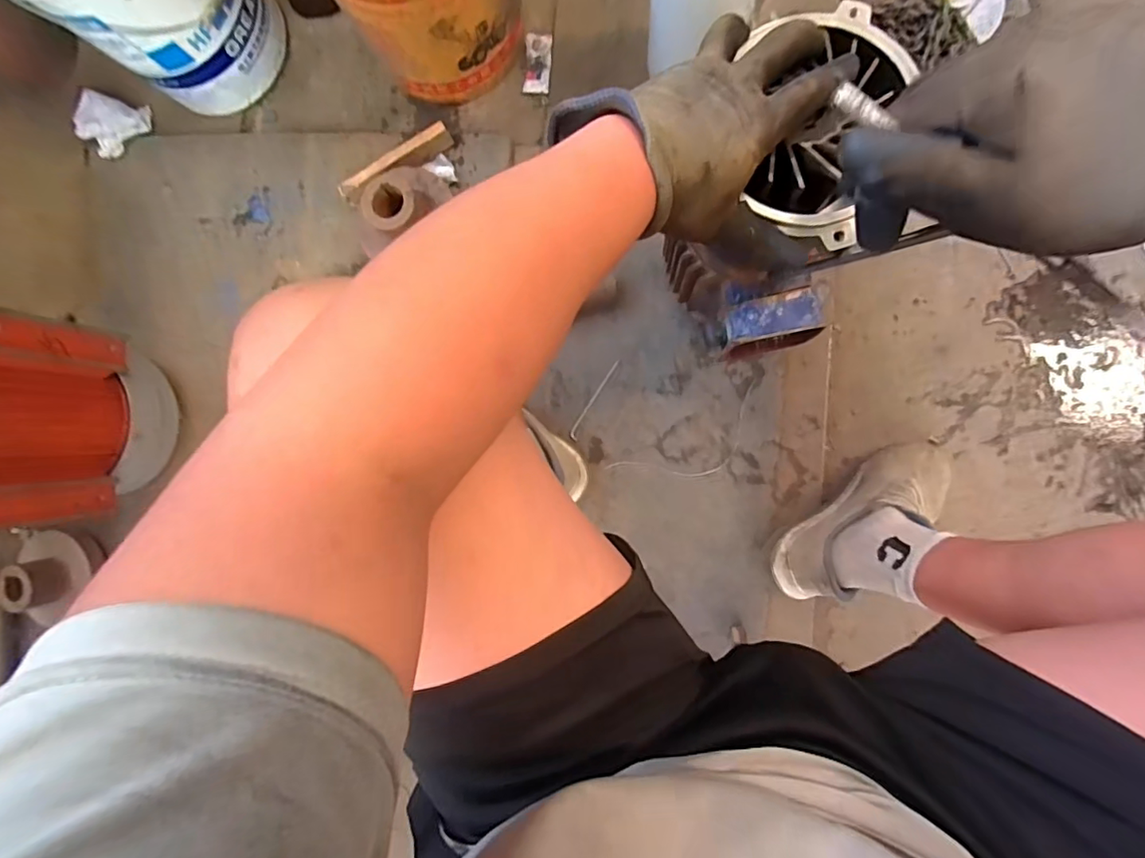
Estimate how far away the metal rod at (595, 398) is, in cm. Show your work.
Endpoints: (616, 360), (570, 439)
True size ≈ 14.1 cm
Size in pixels = √((616 - 570)² + (439 - 360)²) = 91 px
Focal length ≈ 530 px
Depth = focal length · true size / size in pixels = 530 · 14.1 / 91 = 82.1 cm
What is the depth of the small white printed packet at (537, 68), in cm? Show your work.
Endpoints: (539, 33), (535, 95)
True size ≈ 10.2 cm
Size in pixels = √((539 - 535)² + (95 - 33)²) = 62 px
Depth = focal length · true size / size in pixels = 530 · 10.2 / 62 = 87.2 cm
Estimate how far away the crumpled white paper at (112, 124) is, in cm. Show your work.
Endpoints: (75, 108), (151, 132)
True size ≈ 13.8 cm
Size in pixels = √((151 - 75)² + (132 - 108)²) = 80 px
Depth = focal length · true size / size in pixels = 530 · 13.8 / 80 = 91.4 cm
